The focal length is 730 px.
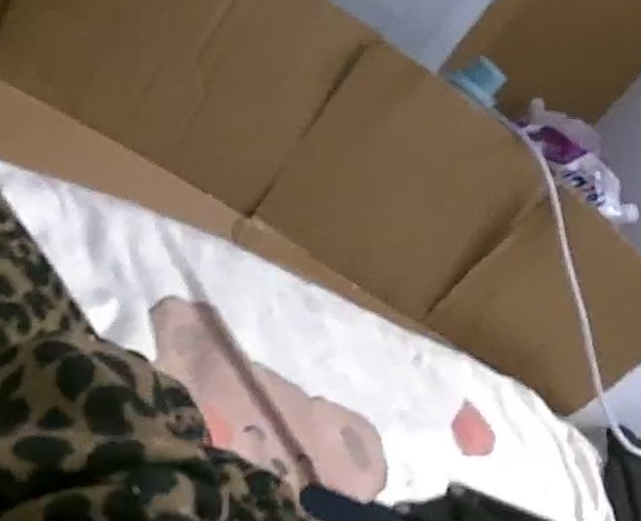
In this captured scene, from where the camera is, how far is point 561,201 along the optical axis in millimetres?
614

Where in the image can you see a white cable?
(577,293)

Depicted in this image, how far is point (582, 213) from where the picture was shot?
2.008 feet

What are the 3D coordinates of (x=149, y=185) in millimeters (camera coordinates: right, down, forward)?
(-145, -66, 614)

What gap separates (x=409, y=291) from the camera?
2.280ft

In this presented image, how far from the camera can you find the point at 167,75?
0.577 metres

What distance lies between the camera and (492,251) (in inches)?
26.09

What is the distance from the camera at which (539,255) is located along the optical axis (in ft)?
2.150

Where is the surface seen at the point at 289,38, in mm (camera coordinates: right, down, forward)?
(-19, -180, 569)

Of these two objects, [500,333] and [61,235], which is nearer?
[61,235]

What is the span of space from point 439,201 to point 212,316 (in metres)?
0.245

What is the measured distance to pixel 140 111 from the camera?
593mm

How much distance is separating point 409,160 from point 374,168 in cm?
3.2

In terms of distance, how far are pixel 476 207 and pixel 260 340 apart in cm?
24.5

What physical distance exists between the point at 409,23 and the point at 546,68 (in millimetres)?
328

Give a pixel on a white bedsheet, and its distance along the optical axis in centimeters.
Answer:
(269, 312), 55.6 centimeters

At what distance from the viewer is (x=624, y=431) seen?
830 mm
